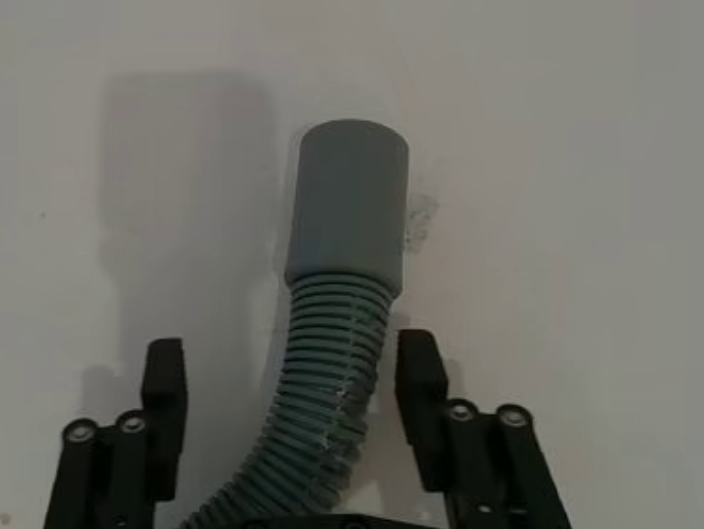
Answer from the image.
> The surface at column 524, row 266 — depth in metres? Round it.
The scene depth at the surface at column 524, row 266 is 0.21m.
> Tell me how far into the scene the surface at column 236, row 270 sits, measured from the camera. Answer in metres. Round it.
The surface at column 236, row 270 sits 0.21m from the camera.
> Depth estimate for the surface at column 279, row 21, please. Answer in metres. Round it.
In this image, the depth of the surface at column 279, row 21 is roughly 0.23m.
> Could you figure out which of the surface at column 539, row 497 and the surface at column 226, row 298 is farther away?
Of the surface at column 539, row 497 and the surface at column 226, row 298, the one farther from the camera is the surface at column 226, row 298.
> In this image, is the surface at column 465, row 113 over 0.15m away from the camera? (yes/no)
Yes.
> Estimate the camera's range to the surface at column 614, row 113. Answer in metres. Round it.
The estimated depth of the surface at column 614, row 113 from the camera is 0.23m.
